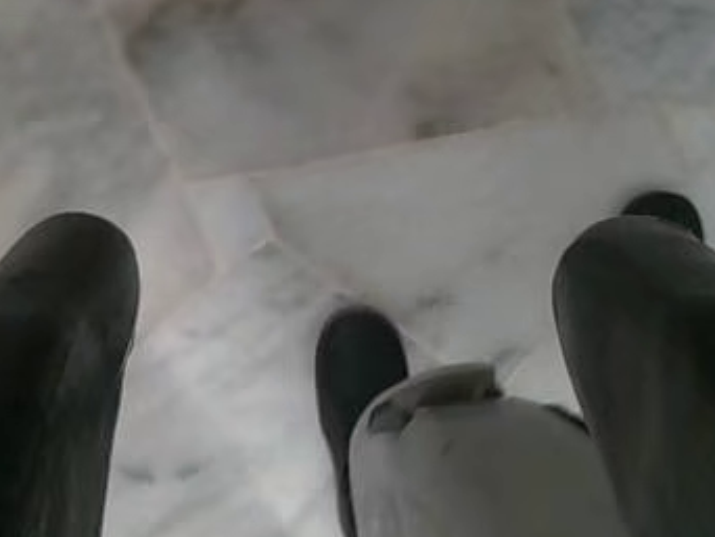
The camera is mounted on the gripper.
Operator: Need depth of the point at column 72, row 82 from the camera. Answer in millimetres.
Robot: about 621 millimetres
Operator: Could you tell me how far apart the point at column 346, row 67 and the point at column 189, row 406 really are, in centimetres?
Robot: about 27.3 centimetres
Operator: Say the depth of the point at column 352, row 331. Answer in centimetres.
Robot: about 64.2 centimetres
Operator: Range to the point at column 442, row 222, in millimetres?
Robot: about 657 millimetres
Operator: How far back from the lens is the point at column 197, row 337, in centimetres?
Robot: about 64.9 centimetres
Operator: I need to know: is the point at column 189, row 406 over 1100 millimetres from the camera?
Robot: no
